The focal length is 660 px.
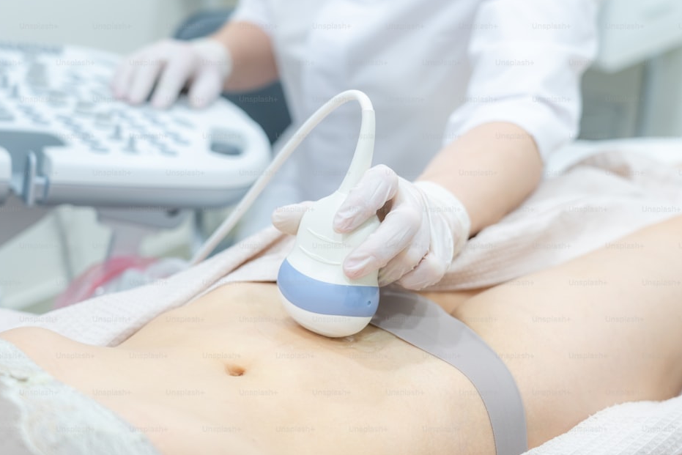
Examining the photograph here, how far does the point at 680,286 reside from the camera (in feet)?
2.55

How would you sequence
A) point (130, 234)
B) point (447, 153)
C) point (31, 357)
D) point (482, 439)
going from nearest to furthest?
point (31, 357) → point (482, 439) → point (447, 153) → point (130, 234)

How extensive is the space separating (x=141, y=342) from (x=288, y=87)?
2.60 feet

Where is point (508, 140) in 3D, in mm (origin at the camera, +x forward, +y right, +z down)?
(873, 220, -115)

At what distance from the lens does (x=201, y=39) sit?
4.47ft

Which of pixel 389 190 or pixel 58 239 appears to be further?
pixel 58 239

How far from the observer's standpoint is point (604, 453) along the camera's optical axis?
0.58 metres

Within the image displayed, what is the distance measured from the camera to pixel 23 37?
173cm

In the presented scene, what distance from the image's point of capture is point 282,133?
1489mm

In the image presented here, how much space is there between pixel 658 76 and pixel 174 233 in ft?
5.93

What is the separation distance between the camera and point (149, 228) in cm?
103

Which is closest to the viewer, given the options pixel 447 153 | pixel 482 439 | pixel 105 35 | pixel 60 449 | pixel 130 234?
pixel 60 449

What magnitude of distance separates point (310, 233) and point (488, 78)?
487 mm

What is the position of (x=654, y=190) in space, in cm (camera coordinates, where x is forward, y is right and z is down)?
(104, 49, -6)

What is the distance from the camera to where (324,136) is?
1213mm

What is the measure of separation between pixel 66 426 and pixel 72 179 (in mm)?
470

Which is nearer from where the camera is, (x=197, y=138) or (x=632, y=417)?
(x=632, y=417)

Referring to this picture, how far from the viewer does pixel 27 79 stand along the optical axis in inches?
40.7

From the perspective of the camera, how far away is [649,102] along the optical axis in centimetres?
234

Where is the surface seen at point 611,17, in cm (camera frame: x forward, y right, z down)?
(190, 77, -60)

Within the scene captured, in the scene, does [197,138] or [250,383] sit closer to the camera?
[250,383]

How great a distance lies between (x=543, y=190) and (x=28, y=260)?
1.54 metres

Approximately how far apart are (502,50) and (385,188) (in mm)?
458
